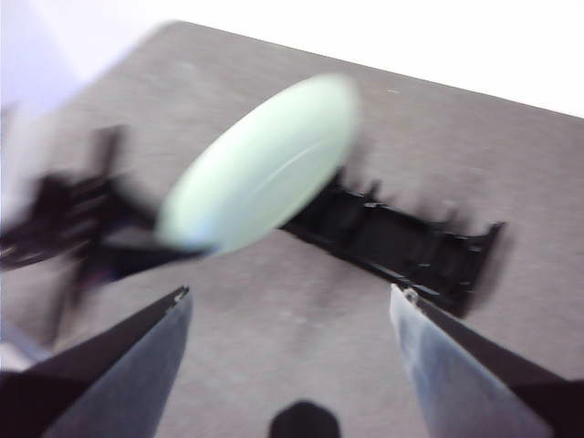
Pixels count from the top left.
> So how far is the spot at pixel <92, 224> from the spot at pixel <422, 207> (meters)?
0.48 m
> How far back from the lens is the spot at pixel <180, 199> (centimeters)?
38 cm
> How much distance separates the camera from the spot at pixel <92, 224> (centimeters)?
36 cm
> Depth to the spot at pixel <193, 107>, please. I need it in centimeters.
86 cm
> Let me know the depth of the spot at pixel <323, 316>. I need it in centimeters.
57 cm
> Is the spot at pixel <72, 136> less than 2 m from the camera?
yes
